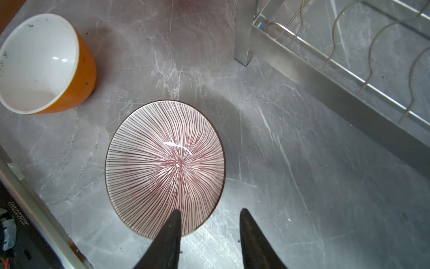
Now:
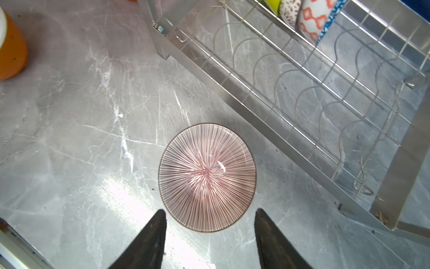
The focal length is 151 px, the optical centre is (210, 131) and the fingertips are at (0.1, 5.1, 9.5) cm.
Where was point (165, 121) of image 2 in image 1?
[250, 150]
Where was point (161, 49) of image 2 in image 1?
[246, 52]
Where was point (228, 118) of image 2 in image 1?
[343, 145]
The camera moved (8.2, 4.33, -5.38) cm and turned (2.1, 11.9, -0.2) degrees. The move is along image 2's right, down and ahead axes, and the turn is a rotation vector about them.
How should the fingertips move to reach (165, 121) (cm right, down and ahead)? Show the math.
Same point in image 1: (250, 150)
Lens distortion: small
Without the rotation = (250, 150) rotated by (-2.1, -11.9, 0.2) degrees = (218, 155)
Shift in x = 218 − 165 = 53 px
Pixels from centre = 218 − 210 = 8 px
Depth = (focal length × move right − pixels from centre × move ahead) / shift = (151 × 8.2 − 8 × (-5.38)) / 53 = (1238.2 − (-43.04)) / 53 = 1281.24 / 53 = 24.2 cm
Right of the camera ≈ -7.1 cm
Down from the camera ≈ -1.5 cm
Offset = (right, down, depth) − fingertips = (-7.1, -1.5, 24.2) − (0.1, 5.1, 9.5) = (-7.2, -6.6, 14.7) cm
Between the fingers? no
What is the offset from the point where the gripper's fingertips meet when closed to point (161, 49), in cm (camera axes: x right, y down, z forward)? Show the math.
Same point in image 1: (246, 52)
Lens distortion: small
Without the rotation = (246, 52) rotated by (-2.1, -11.9, 0.2) degrees = (214, 61)
Shift in x = 214 − 161 = 53 px
Pixels from centre = 214 − 210 = 4 px
Depth = (focal length × move right − pixels from centre × move ahead) / shift = (151 × 8.2 − 4 × (-5.38)) / 53 = (1238.2 − (-21.52)) / 53 = 1259.72 / 53 = 23.8 cm
Right of the camera ≈ -7.7 cm
Down from the camera ≈ -12.1 cm
Offset = (right, down, depth) − fingertips = (-7.7, -12.1, 23.8) − (0.1, 5.1, 9.5) = (-7.8, -17.2, 14.3) cm
Between the fingers? no
